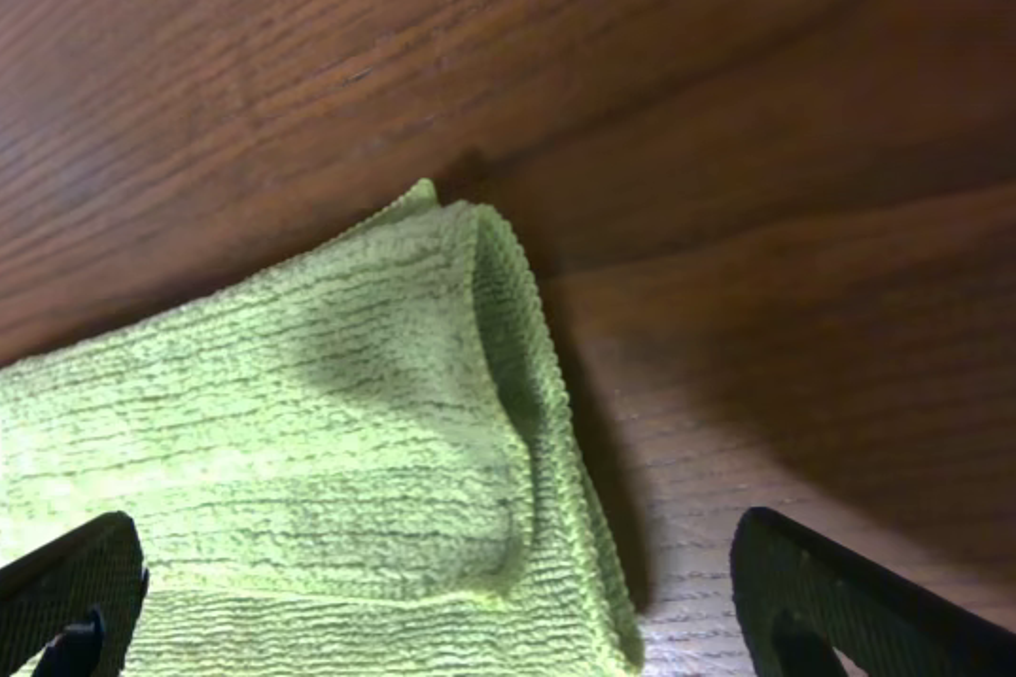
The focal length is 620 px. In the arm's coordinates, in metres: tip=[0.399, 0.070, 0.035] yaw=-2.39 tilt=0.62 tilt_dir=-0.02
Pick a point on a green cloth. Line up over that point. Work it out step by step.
Green cloth: at (316, 424)
Where the gripper would land: (505, 503)
Gap right in the picture ≈ -0.046 m
Gap up in the picture ≈ 0.013 m
Picture right, in the arm's axes = (cos(yaw), sin(yaw)) = (cos(-2.39), sin(-2.39)) = (-0.731, -0.683)
Picture up, in the arm's axes = (-sin(yaw), cos(yaw)) = (0.683, -0.731)
Move = gap right * picture right + gap up * picture up = -0.046 * (-0.731, -0.683) + 0.013 * (0.683, -0.731) = (0.043, 0.022) m
Goal = tip + move = (0.399, 0.070) + (0.043, 0.022) = (0.442, 0.092) m
Length of the move = sqrt(0.043^2 + 0.022^2) = 0.048 m
Lined up already (within 0.02 m)? 0.048 >= 0.02, so no
